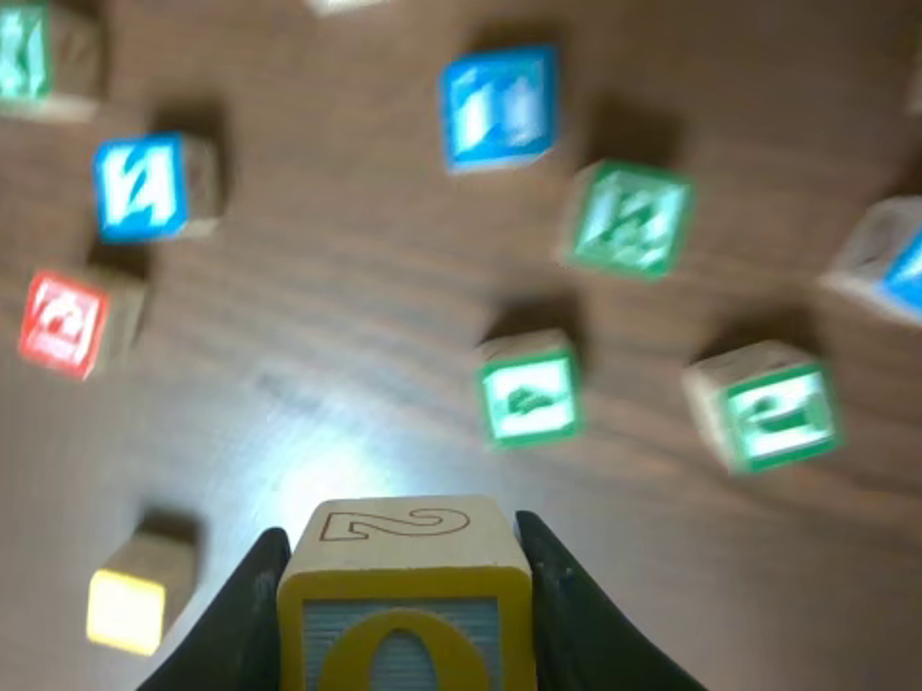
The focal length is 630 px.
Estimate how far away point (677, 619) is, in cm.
24.5
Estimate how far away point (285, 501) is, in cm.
25.9
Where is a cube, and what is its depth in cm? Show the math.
Position in the image: (498, 85)
Edge pixels: (443, 115), (558, 102)
Span in pixels = √((558 - 443)² + (115 - 102)²) = 116 px
Physical span ≈ 3.4 cm
Depth = focal length · physical span / span in pixels = 630 · 3.4 / 116 = 18.5 cm
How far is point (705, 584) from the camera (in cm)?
24.0
